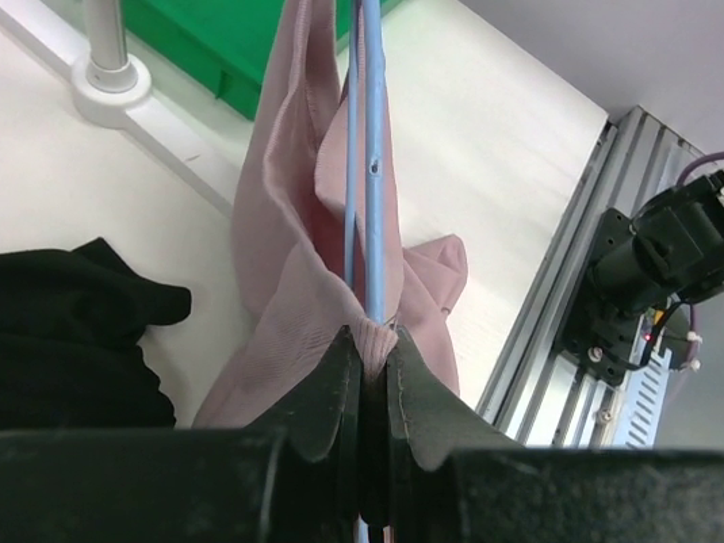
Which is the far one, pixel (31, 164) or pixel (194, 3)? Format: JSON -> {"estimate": "pixel (194, 3)"}
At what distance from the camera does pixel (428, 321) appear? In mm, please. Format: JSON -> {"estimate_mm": 389}
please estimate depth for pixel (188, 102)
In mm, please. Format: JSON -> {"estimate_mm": 451}
